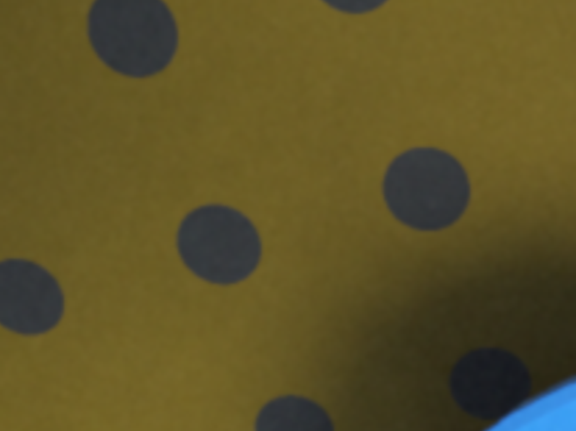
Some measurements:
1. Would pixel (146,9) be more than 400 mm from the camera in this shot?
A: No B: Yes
A
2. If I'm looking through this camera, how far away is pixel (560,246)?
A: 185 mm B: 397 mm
A
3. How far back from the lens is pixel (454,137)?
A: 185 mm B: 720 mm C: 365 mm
A
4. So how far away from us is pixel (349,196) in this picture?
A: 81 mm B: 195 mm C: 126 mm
B
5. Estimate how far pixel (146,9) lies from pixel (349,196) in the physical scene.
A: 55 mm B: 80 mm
A
